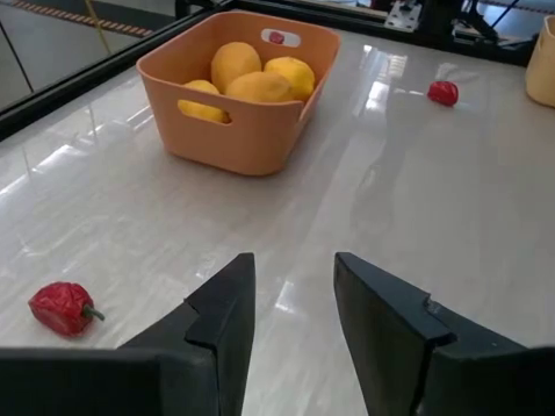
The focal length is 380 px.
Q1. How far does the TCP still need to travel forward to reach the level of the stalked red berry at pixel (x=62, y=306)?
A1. It's 87 mm.

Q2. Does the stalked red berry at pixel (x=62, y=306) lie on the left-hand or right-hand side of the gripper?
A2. I'd say left.

